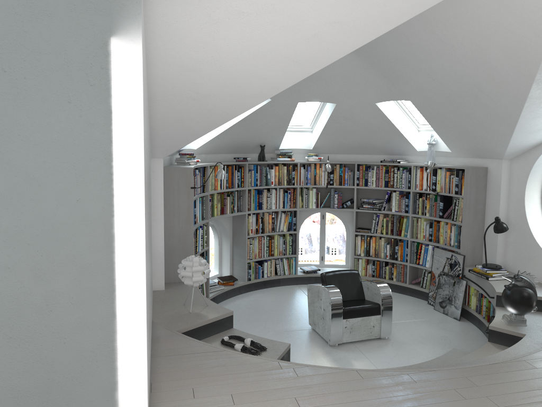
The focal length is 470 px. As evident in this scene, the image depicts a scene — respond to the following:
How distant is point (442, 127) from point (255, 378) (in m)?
4.42

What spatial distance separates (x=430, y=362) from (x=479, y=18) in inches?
128

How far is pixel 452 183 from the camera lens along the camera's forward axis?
663 cm

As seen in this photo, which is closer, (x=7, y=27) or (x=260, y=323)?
(x=7, y=27)

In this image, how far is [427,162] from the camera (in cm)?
702

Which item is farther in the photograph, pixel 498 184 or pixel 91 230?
pixel 498 184

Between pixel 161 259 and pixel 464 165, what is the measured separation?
4486 millimetres

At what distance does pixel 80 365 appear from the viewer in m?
2.59

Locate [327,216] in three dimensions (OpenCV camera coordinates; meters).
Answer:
(4.11, 1.95, 33.91)

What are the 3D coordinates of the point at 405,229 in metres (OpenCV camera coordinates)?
(2.11, 0.62, 7.35)

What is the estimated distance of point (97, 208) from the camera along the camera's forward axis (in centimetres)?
253

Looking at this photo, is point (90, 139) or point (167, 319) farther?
point (167, 319)

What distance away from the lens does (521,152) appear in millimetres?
5918

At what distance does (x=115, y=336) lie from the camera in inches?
103

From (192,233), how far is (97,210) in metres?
3.05

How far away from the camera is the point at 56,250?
2505 millimetres

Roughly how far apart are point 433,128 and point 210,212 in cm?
331

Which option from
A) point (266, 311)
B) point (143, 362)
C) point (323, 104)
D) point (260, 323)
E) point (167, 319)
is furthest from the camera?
point (323, 104)

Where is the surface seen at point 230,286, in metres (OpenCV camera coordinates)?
(-0.61, 1.48, 7.10)

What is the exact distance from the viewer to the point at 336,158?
798 centimetres

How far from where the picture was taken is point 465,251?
254 inches

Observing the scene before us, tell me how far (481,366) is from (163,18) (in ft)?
11.0

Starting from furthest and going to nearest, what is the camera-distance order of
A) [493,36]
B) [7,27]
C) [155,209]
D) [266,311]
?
[266,311], [155,209], [493,36], [7,27]
